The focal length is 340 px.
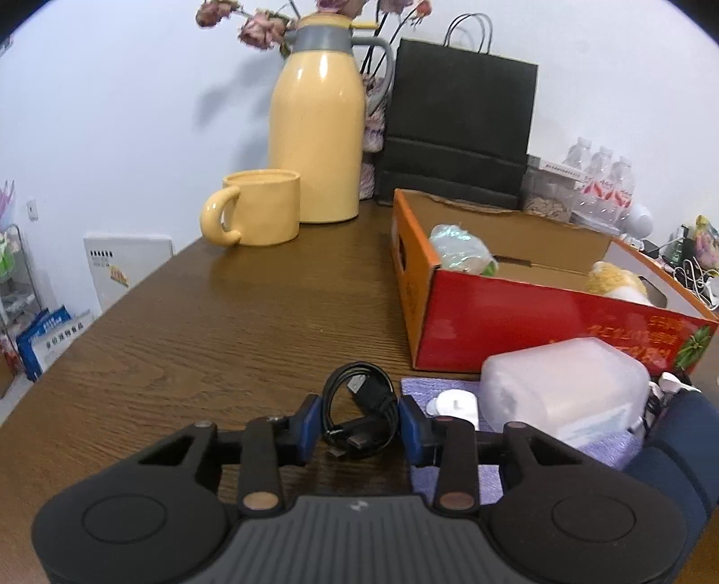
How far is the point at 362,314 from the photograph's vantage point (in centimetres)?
26.3

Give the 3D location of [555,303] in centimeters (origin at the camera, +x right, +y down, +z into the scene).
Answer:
(11.8, -1.3, 17.7)

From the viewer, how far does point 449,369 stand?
0.686 ft

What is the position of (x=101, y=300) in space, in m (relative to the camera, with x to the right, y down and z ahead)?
(-0.939, -0.086, 0.943)

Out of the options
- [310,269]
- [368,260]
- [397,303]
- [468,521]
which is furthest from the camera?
[368,260]

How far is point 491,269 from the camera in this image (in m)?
0.271

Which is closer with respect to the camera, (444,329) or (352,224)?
(444,329)

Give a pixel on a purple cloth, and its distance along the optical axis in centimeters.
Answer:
(420, 387), 19.2 centimeters

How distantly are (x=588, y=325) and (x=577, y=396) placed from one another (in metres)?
0.087

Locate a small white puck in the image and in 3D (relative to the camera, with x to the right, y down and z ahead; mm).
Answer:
(453, 404), at (51, 44, 174)

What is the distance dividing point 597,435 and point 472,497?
0.108m

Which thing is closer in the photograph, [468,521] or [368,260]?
[468,521]

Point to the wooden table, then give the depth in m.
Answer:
(189, 324), 0.234 m

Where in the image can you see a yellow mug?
(256, 208)

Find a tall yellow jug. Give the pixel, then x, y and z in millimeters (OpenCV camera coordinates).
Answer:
[318, 130], at (-54, -251, 380)

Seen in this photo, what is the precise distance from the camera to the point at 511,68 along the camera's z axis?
15.95 inches

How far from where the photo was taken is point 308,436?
0.357ft

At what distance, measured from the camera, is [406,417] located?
12.7 centimetres

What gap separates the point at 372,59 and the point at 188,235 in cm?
62.6

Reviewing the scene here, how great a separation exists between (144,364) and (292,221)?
0.823ft

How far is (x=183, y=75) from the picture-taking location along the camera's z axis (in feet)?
1.808

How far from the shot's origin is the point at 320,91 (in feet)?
1.157

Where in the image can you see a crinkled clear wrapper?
[459, 249]
